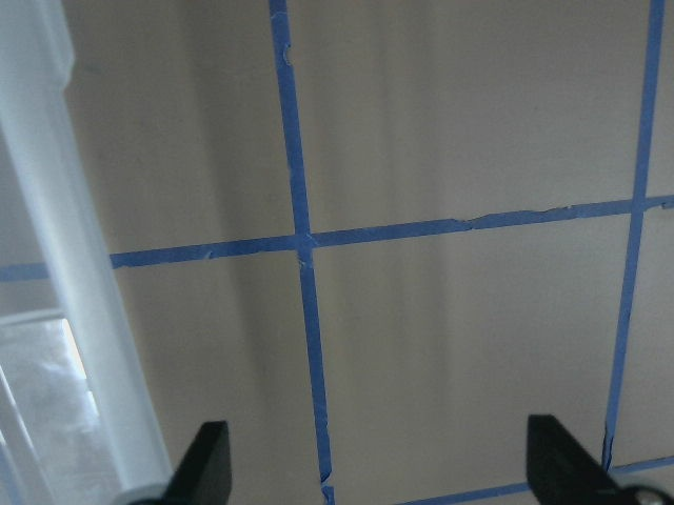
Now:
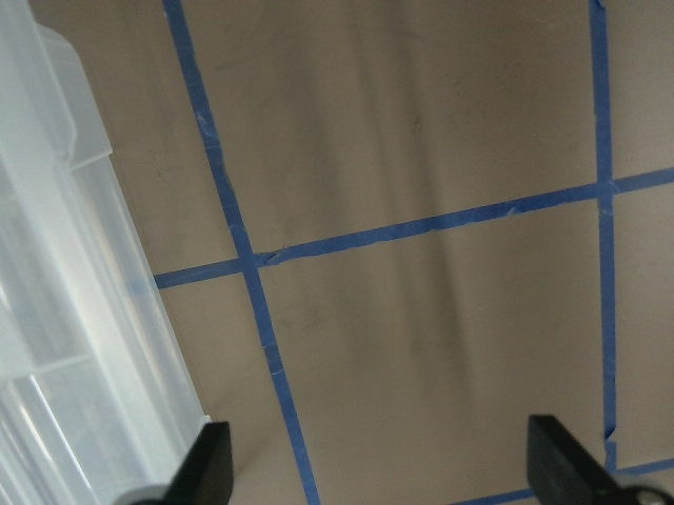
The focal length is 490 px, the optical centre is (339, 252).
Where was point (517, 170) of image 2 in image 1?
[211, 215]
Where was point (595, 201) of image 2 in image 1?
[294, 252]
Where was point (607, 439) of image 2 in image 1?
[322, 483]
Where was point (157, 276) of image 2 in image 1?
out of view
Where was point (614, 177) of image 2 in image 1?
[312, 231]
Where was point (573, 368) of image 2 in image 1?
[283, 413]
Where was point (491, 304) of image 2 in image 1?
[193, 345]
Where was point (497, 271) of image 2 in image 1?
[197, 313]
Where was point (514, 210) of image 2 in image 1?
[211, 254]
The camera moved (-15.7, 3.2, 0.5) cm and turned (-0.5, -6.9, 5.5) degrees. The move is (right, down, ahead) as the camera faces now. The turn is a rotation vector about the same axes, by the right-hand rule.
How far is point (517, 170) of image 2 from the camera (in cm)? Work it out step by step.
Same point in image 1: (211, 215)
Lens distortion: small
Without the rotation = (211, 215) rotated by (0.5, 6.9, -5.5) degrees = (269, 221)
Shift in x = 269 - 517 = -248 px
Pixels from centre = 269 - 339 = -70 px
Depth = (focal length * move right - pixels from centre * move ahead) / shift = (490 * (-15.7) - (-70) * 0.5) / (-248) = (-7693 - (-35)) / (-248) = -7658 / (-248) = 30.9 cm
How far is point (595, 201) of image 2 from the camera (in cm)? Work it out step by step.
Same point in image 1: (294, 252)
Lens distortion: small
Without the rotation = (294, 252) rotated by (0.5, 6.9, -5.5) degrees = (353, 249)
Shift in x = 353 - 595 = -242 px
Pixels from centre = 353 - 339 = 14 px
Depth = (focal length * move right - pixels from centre * move ahead) / shift = (490 * (-15.7) - 14 * 0.5) / (-242) = (-7693 - 7) / (-242) = -7700 / (-242) = 31.8 cm
